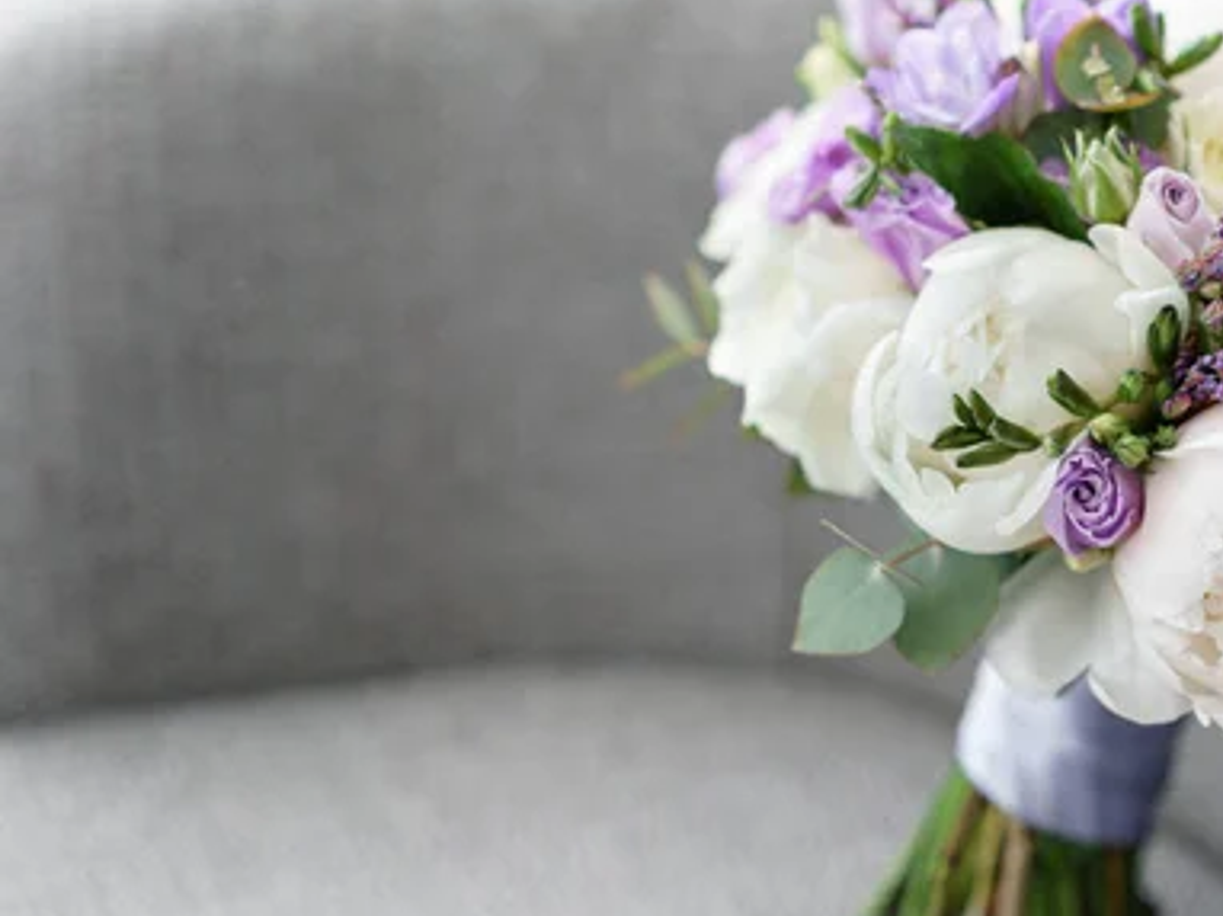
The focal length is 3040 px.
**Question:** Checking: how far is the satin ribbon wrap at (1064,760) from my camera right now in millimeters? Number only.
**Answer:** 813

